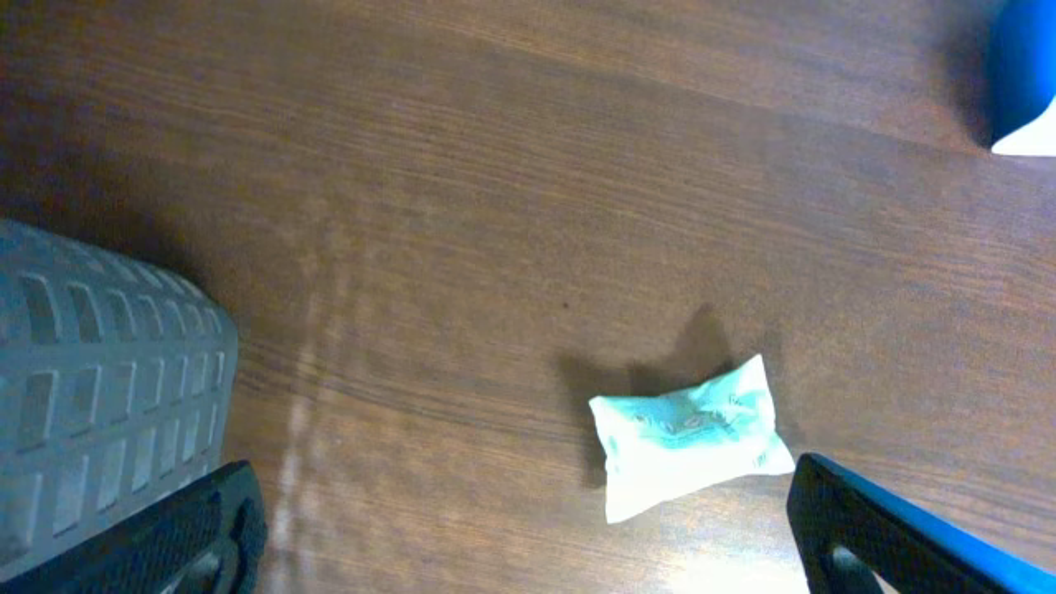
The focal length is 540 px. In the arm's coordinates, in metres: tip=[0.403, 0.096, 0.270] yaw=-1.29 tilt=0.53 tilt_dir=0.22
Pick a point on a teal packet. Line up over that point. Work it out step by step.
Teal packet: pixel (690, 431)
Where the gripper would land: (513, 375)
Error right in the image ≈ 0.113 m
Error up in the image ≈ -0.033 m
Image right, in the arm's axes = (cos(yaw), sin(yaw)) = (cos(-1.29), sin(-1.29)) = (0.277, -0.961)
Image up, in the arm's axes = (-sin(yaw), cos(yaw)) = (0.961, 0.277)
Move = error right × image right + error up × image up = 0.113 × (0.277, -0.961) + (-0.033) × (0.961, 0.277) = (0.000, -0.118) m
Goal = tip + move = (0.403, 0.096) + (0.000, -0.118) = (0.403, -0.022) m
Length of the move = √(0.000² + (-0.118)²) = 0.118 m
Lined up before the move (within 0.02 m)? 0.118 ≥ 0.02, so no
